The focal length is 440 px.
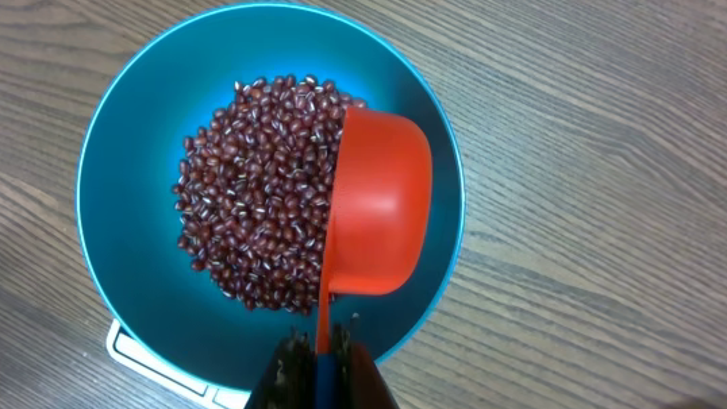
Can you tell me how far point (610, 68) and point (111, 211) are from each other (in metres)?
0.299

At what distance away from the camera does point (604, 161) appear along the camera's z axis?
28.4 centimetres

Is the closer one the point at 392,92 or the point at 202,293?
the point at 392,92

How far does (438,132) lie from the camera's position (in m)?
0.185

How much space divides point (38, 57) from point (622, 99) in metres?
0.383

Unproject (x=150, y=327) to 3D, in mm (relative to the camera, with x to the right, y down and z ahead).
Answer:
(-96, 55, 191)

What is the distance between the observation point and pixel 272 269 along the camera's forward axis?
0.764 feet

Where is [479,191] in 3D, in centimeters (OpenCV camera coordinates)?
(7.3, -0.9, 28.4)

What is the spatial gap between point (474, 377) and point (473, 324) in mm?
35

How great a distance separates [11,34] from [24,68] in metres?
0.025

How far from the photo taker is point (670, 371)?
28.8 centimetres

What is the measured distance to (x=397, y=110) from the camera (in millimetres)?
211

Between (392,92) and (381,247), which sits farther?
(392,92)

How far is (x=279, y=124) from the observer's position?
225mm

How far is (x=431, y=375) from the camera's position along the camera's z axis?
28.8 centimetres

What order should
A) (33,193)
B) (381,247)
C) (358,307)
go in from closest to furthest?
(381,247)
(358,307)
(33,193)

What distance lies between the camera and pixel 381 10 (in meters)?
0.281

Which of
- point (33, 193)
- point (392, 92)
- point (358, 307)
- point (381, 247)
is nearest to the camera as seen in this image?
point (381, 247)

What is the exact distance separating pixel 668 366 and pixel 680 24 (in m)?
0.214

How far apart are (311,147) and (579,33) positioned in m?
0.189

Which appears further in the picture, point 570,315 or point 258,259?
point 570,315

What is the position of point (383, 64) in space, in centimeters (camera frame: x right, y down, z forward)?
(0.8, -6.1, 19.0)

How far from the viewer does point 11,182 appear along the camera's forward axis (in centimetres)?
28.2
